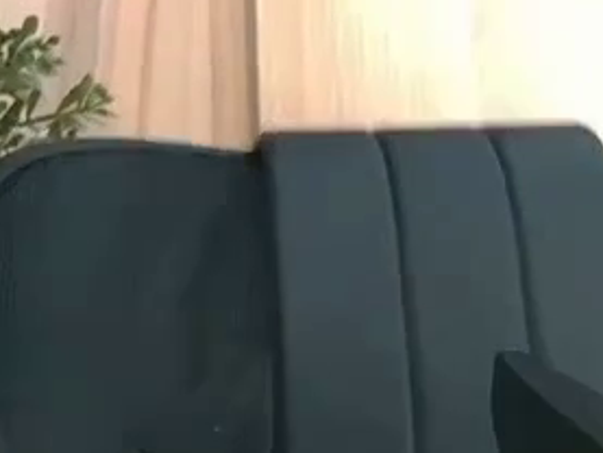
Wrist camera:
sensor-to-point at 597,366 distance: 14 cm
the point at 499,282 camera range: 14 cm
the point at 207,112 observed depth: 37 cm
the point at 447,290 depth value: 14 cm
